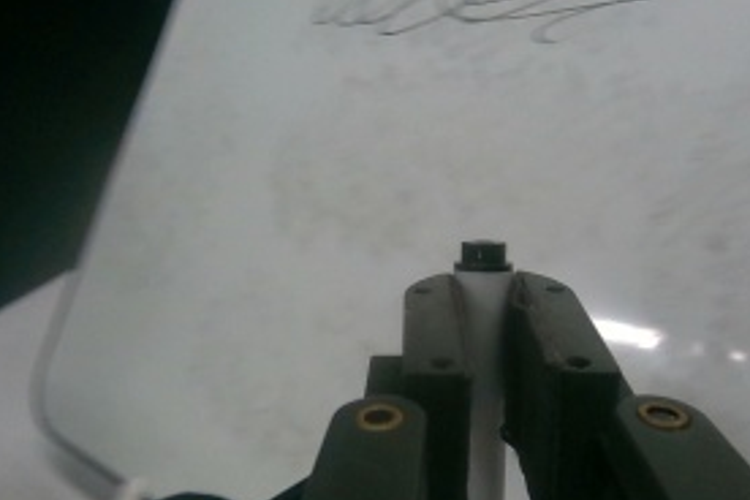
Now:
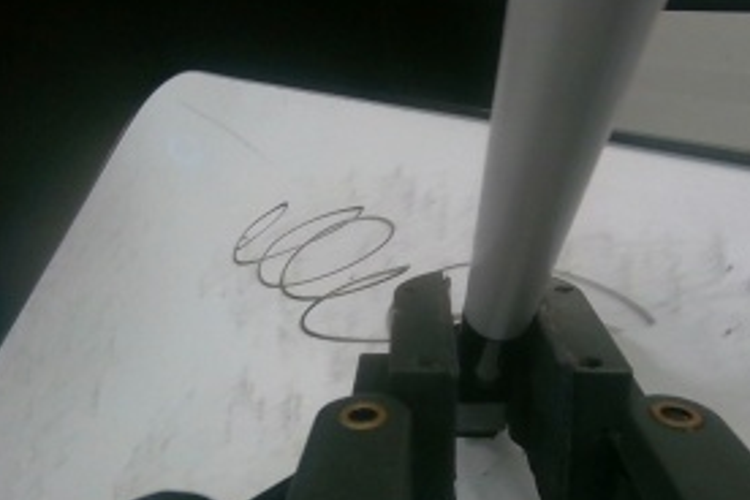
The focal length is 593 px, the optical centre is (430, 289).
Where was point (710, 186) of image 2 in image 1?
out of view
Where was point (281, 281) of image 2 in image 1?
[359, 18]
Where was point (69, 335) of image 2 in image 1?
[186, 124]
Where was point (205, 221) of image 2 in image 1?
[283, 13]
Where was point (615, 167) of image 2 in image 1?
out of view
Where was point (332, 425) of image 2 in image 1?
on the gripper
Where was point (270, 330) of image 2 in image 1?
[360, 45]
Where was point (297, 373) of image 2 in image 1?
[388, 56]
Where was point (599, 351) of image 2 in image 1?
on the gripper
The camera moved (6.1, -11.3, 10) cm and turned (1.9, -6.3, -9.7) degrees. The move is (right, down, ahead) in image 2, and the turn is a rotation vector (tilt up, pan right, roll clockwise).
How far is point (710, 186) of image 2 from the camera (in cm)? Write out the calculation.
Same point in image 1: out of view, so can't triangulate
Depth by eye ≈ 11.6 cm
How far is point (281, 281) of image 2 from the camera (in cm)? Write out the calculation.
Same point in image 1: (359, 18)
Lens distortion: small
Without the rotation = (359, 18) rotated by (-1.9, 6.3, 9.7) degrees = (469, 40)
Shift in y = 40 - 281 = -241 px
Pixels from centre = 40 - 289 = -249 px
Depth = (focal length × move down - pixels from centre × move ahead) / shift = (593 × (-11.3) - (-249) × 10) / (-241) = (-6700.9 - (-2490)) / (-241) = -4210.9 / (-241) = 17.5 cm
